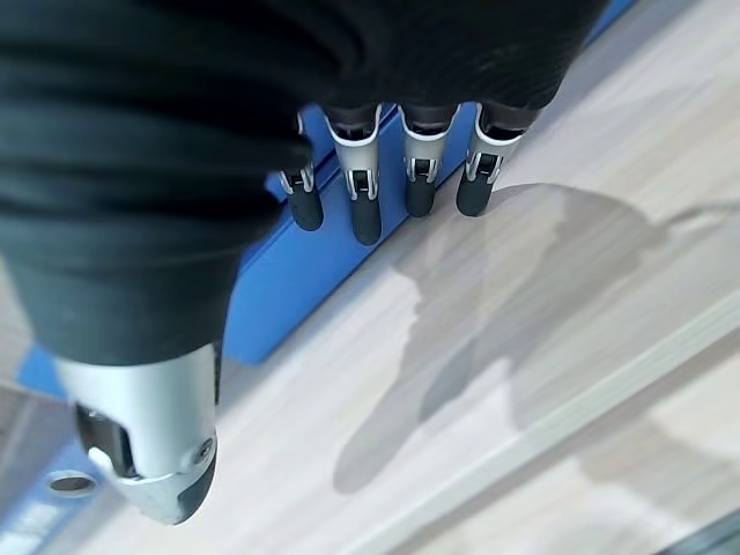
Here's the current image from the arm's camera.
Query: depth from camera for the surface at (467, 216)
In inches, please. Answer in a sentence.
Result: From where the picture was taken, the surface at (467, 216) is about 6.6 inches away.
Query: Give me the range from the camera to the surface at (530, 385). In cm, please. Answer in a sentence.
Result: The surface at (530, 385) is at a depth of 12.4 centimeters.
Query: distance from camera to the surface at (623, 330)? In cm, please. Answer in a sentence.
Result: Relative to the camera, the surface at (623, 330) sits at a depth of 11.3 centimeters.
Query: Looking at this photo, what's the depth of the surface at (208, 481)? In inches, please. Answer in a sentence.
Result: The camera is separated from the surface at (208, 481) by 3.4 inches.
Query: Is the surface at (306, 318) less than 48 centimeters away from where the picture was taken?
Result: Yes
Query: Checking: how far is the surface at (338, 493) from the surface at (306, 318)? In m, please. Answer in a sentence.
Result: The real-world distance between the surface at (338, 493) and the surface at (306, 318) is approximately 0.093 meters.
